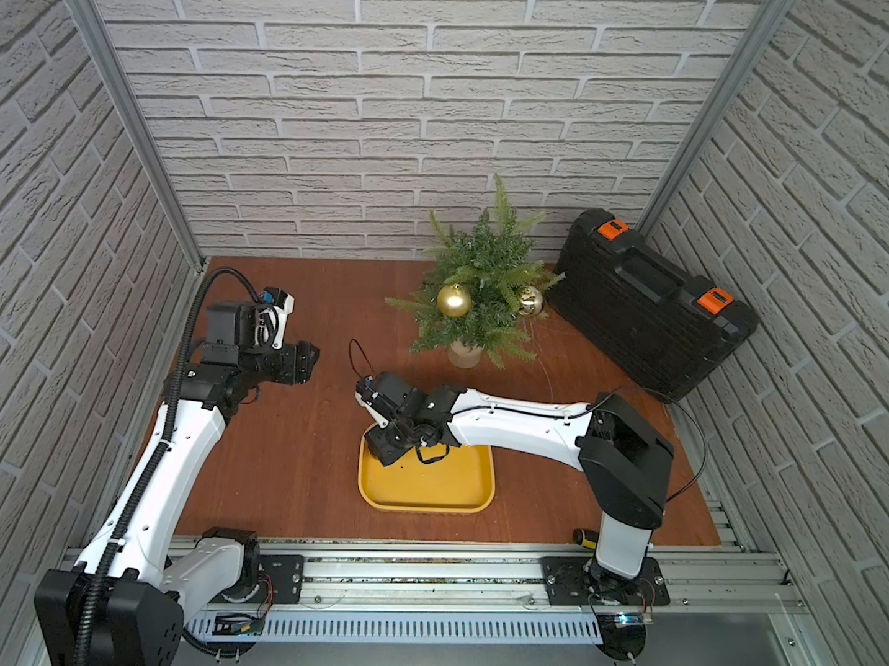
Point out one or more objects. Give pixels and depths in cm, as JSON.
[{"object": "black plastic tool case", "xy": [664, 327], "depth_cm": 86.3}, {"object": "aluminium base rail", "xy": [286, 580], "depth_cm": 75.1}]
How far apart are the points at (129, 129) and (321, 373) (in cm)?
65.4
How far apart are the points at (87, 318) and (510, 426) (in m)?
0.757
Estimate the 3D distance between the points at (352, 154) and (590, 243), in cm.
55.6
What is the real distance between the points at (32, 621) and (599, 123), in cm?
138.0
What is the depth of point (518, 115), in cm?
95.7
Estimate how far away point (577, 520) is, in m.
0.824
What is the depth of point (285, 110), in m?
0.946
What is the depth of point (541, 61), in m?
0.867
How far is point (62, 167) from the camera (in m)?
0.752
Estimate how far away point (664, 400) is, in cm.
95.3
